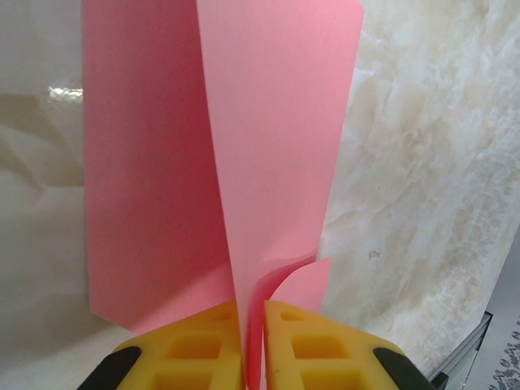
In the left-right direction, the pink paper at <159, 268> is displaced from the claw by 2.9 centimeters left.
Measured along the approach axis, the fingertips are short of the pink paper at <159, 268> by 0.7 centimeters.
